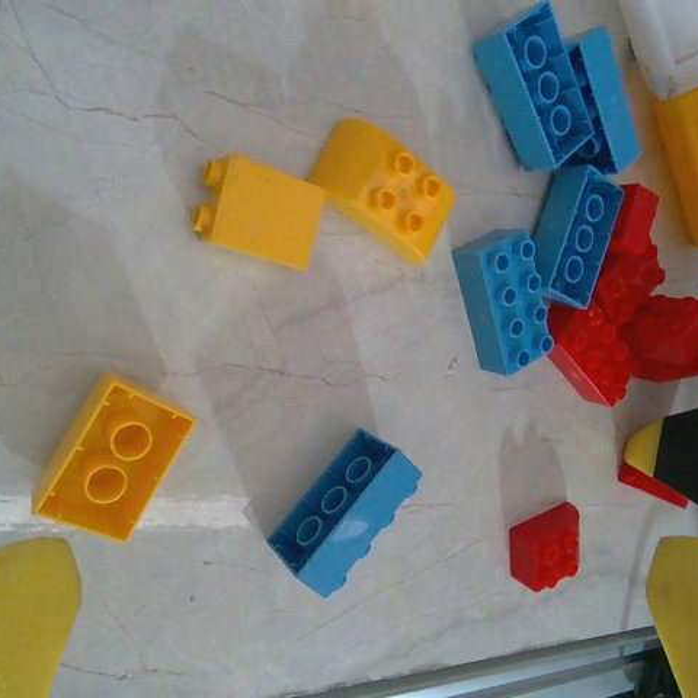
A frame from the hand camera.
Input: Along the camera's left-right direction, which way would the yellow lego at <374, 181> have to move to get closer to the yellow brick at <265, 214>: left or right?
Output: left
Input: Were the wrist camera rolled upside down about its lens axis, would the yellow brick at <265, 214> show up to the left or right of the yellow lego at <374, 181>?
Output: right
Input: Which vertical rule-of-thirds line is the white container at <691, 42> nearer to: right or left?
Output: right
